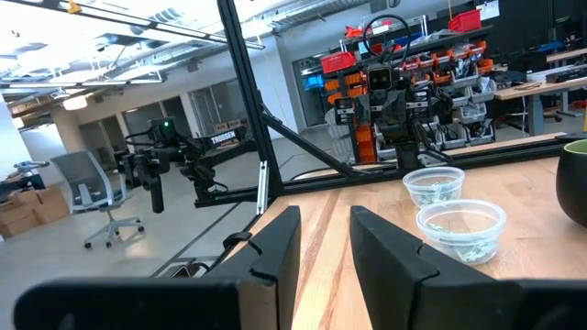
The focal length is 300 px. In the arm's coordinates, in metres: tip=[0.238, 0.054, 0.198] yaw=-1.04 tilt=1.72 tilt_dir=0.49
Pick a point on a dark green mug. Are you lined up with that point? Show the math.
Dark green mug: pixel (571, 172)
Where the gripper would land, going straight down: below the picture
Error right in the picture: about 0.316 m
Error up in the picture: about 0.255 m
Picture right, in the arm's axes = (cos(yaw), sin(yaw)) = (cos(-1.04), sin(-1.04)) = (0.506, -0.862)
Picture up, in the arm's axes = (-sin(yaw), cos(yaw)) = (0.862, 0.506)
Move = error right * picture right + error up * picture up = 0.316 * (0.506, -0.862) + 0.255 * (0.862, 0.506) = (0.380, -0.143) m
Goal = tip + move = (0.238, 0.054) + (0.380, -0.143) = (0.618, -0.089) m
Distance to move = sqrt(0.380^2 + (-0.143)^2) = 0.406 m
Lined up (within 0.02 m)? 0.406 >= 0.02, so no
